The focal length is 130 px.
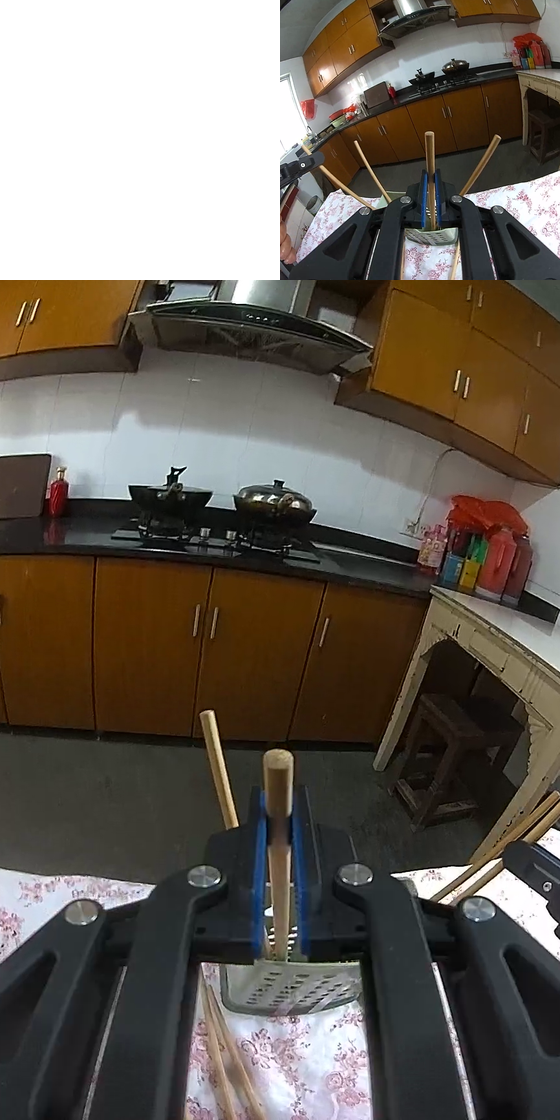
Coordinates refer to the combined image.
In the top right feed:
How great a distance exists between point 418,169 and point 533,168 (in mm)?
1221

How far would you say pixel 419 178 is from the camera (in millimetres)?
1372

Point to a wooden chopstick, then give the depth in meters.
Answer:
(430, 155), 0.104 meters

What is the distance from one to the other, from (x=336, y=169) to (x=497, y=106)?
80.50 inches

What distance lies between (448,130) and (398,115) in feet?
1.76

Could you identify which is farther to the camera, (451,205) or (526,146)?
(526,146)

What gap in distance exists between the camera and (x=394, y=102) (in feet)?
4.89

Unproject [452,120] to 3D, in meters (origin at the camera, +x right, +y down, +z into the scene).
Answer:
(0.315, -0.192, 1.271)

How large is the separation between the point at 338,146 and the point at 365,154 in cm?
42.4

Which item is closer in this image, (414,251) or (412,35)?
(414,251)

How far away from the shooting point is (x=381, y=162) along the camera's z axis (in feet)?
5.88

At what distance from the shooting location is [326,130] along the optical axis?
1940mm

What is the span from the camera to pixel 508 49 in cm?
113.6

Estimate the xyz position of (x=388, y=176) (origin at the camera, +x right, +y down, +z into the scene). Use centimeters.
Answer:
(-41.1, 45.5, 161.6)

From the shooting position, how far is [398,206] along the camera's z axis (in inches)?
2.85

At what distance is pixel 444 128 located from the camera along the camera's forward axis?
1329 mm

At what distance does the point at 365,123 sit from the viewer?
1497mm

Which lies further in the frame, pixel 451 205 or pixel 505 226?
pixel 451 205
